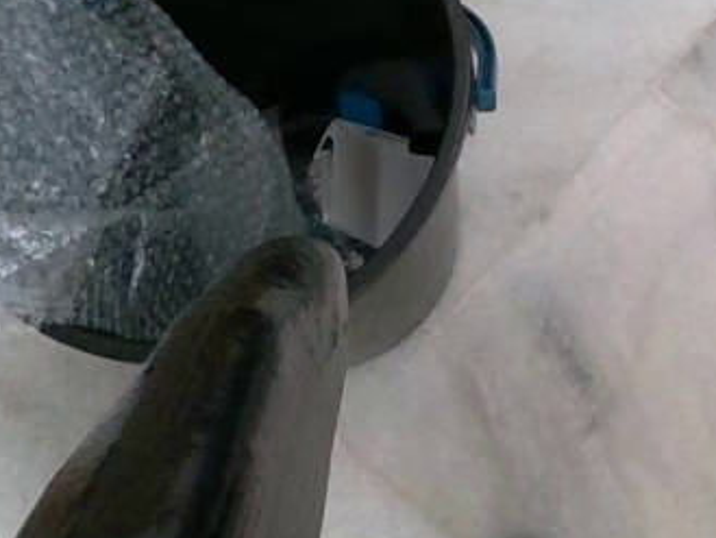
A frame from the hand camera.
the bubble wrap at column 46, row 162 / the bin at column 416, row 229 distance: 20.5 centimeters
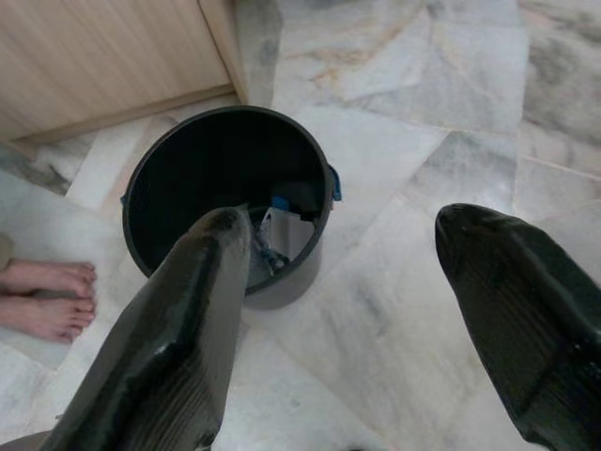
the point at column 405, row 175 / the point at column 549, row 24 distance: 51.6 centimeters
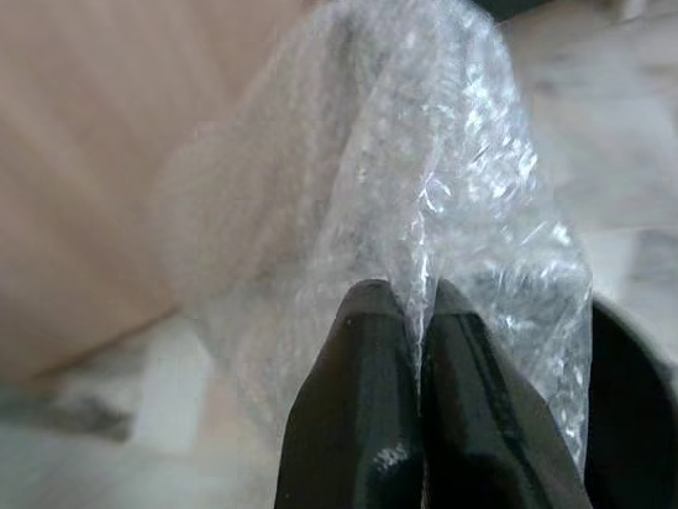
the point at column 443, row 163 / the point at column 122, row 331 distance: 77.4 centimeters
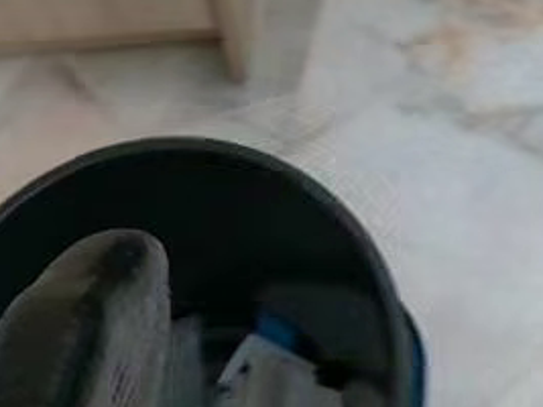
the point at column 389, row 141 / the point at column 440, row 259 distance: 13.5 centimeters
